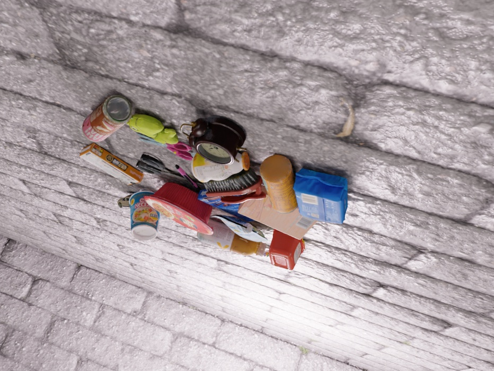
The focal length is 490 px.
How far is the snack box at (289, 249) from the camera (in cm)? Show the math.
Edge pixels: (271, 240), (303, 252)
Actual size across the line of sight ≈ 8.4 cm
Size in the image = √((303 − 271)² + (252 − 240)²) = 34 px
Distance = focal length × actual size ÷ size in the image = 490 × 8.4 ÷ 34 = 121.1 cm
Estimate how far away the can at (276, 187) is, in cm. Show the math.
Edge pixels: (270, 155), (290, 212)
Actual size across the line of sight ≈ 11.5 cm
Size in the image = √((290 − 270)² + (212 − 155)²) = 60 px
Distance = focal length × actual size ÷ size in the image = 490 × 11.5 ÷ 60 = 93.9 cm
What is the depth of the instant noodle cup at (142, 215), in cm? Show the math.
Edge pixels: (142, 191), (146, 240)
Actual size across the line of sight ≈ 13.4 cm
Size in the image = √((146 − 142)² + (240 − 191)²) = 49 px
Distance = focal length × actual size ÷ size in the image = 490 × 13.4 ÷ 49 = 134.0 cm
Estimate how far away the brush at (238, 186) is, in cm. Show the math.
Edge pixels: (204, 194), (261, 178)
Actual size across the line of sight ≈ 11.9 cm
Size in the image = √((261 − 204)² + (194 − 178)²) = 59 px
Distance = focal length × actual size ÷ size in the image = 490 × 11.9 ÷ 59 = 98.8 cm
